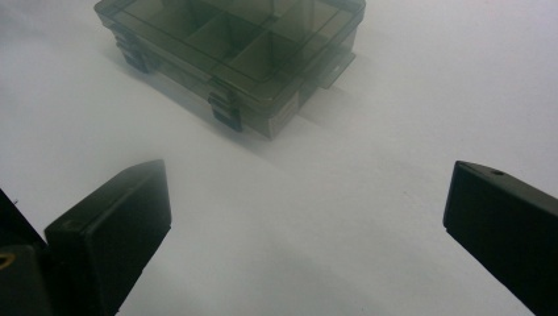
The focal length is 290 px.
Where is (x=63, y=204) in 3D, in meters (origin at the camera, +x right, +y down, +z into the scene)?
(-0.161, 0.035, 0.212)

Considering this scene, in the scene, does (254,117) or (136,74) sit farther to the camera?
(136,74)

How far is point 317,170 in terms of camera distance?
8.31 inches

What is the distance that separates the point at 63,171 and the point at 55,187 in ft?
0.045

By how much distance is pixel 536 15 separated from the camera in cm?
27.6

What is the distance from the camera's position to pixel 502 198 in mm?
73

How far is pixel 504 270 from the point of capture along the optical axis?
0.073 m

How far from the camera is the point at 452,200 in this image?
0.088 m

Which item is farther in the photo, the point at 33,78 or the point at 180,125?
the point at 33,78

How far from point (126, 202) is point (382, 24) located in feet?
0.966

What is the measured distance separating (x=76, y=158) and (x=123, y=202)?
0.207 m

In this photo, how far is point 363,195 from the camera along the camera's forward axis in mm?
199

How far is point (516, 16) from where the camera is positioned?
277 millimetres

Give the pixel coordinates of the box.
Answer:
(237, 50)

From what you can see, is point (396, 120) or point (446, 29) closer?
point (396, 120)

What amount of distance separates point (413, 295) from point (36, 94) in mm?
358

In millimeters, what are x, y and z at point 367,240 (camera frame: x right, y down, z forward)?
(58, 53, 185)

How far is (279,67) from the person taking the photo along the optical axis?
0.634ft
